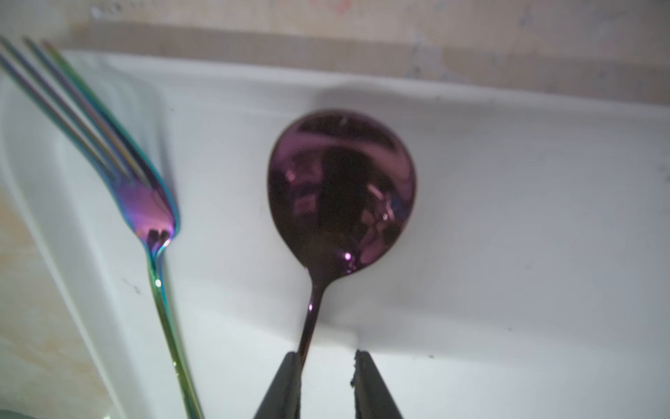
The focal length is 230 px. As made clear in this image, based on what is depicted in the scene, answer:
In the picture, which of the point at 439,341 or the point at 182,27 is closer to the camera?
the point at 182,27

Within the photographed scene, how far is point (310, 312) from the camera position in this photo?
91mm

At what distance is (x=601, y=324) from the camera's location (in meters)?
0.080

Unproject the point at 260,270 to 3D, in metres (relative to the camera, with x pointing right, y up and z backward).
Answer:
(-0.027, -0.019, -0.089)

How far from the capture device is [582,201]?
0.065 m

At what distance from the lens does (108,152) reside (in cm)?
7.2

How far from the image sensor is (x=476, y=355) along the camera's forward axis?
0.093 m

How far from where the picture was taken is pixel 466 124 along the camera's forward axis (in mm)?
61

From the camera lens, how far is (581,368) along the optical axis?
0.089 metres

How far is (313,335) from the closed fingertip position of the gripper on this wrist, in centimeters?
1.0

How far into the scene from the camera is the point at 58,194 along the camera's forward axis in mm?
86

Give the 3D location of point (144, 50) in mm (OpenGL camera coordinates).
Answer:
(-51, 42, -63)

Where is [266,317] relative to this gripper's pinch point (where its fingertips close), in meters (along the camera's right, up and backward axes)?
(-0.028, 0.011, -0.003)

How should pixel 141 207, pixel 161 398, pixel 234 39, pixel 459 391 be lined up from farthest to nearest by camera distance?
pixel 161 398, pixel 459 391, pixel 141 207, pixel 234 39

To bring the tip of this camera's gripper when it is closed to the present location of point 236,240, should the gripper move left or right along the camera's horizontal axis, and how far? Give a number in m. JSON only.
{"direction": "left", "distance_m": 0.035}

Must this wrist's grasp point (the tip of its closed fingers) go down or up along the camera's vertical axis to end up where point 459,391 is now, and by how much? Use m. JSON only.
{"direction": "down", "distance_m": 0.021}

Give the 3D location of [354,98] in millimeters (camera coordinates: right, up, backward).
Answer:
(6, 29, -62)

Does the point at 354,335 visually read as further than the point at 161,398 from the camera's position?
No

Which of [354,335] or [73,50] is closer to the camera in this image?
[73,50]

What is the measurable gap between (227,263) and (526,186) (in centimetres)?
10.0

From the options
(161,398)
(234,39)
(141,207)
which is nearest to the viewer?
(234,39)

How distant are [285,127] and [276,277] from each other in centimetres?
5.1

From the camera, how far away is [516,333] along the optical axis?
0.086 meters

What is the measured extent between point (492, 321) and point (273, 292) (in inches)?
3.23

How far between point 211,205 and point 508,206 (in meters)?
0.093

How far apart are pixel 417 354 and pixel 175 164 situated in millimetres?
112
